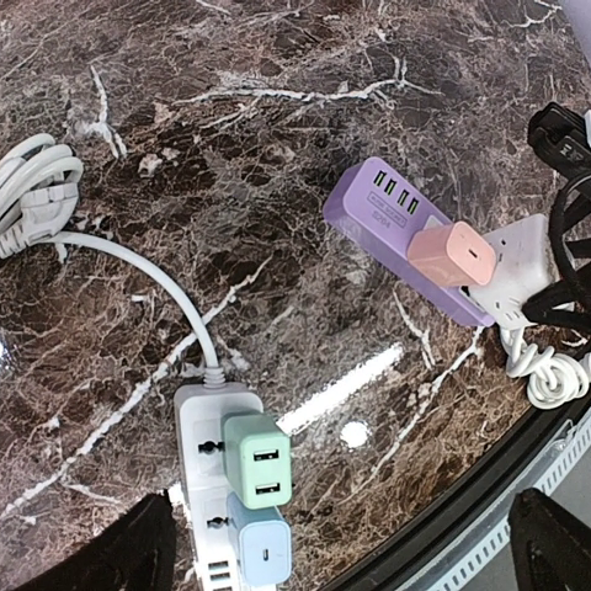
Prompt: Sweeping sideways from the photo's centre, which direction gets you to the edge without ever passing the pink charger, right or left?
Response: Left.

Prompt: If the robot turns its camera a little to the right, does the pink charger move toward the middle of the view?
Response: Yes.

